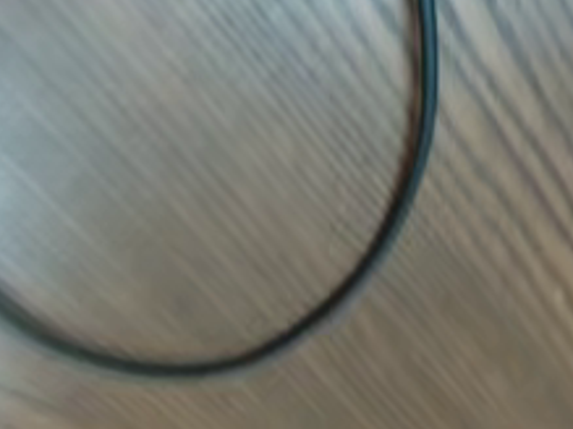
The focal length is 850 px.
- How far do you reckon pixel <317, 3> is from pixel <448, 317>?
1: 5.0 cm 2: 3.4 cm 3: 11.0 cm 4: 7.4 cm
- 3
- Looking at this photo, what's the depth of pixel <323, 9>?
1: 19.6 cm 2: 31.6 cm
- 1
- is the camera less than 50 cm away from pixel <35, 48>
1: No 2: Yes
- 2
- Estimate the distance that separates pixel <208, 74> and pixel <485, 158>.
1: 7.8 cm 2: 5.2 cm
- 1
- Can you tell how far pixel <208, 74> is from the camera?
1: 5.2 cm 2: 20.2 cm 3: 8.1 cm 4: 12.8 cm
- 2
- What's the distance between pixel <323, 9> and pixel <137, 197>?
1: 3.5 cm 2: 6.7 cm
- 2
- which is deeper pixel <137, 197> or pixel <448, 317>
1: pixel <448, 317> 2: pixel <137, 197>
- 1
